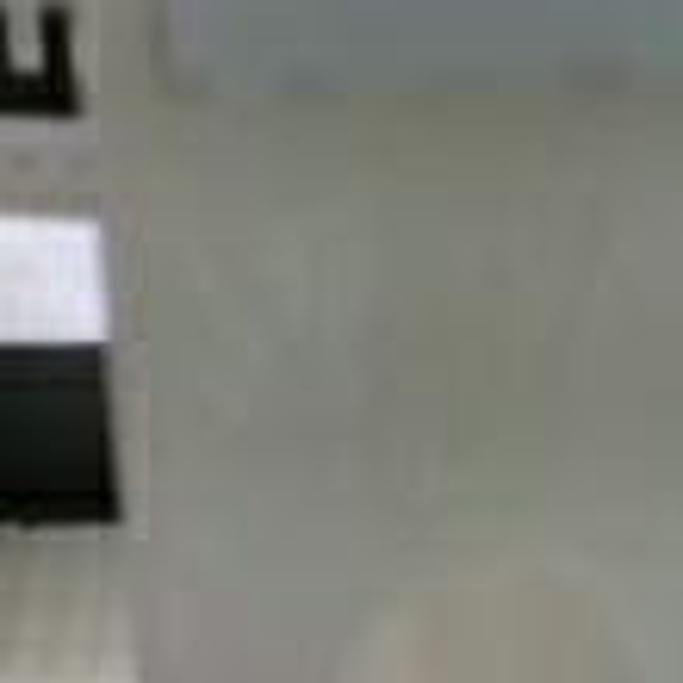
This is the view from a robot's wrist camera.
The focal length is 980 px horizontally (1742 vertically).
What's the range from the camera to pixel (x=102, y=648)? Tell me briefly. Pixel (x=102, y=648) has a depth from the camera of 21.5 centimeters.
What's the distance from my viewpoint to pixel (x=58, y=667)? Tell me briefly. The depth of pixel (x=58, y=667) is 21.3 centimeters.
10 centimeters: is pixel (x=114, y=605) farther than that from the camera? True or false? true
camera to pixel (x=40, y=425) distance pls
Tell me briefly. The scene depth at pixel (x=40, y=425) is 22.2 centimeters.
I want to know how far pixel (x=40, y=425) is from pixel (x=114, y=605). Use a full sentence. Pixel (x=114, y=605) lies at a distance from pixel (x=40, y=425) of about 2.8 centimeters.
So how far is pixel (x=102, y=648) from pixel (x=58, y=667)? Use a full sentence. The real-world distance between pixel (x=102, y=648) and pixel (x=58, y=667) is approximately 0.9 centimeters.
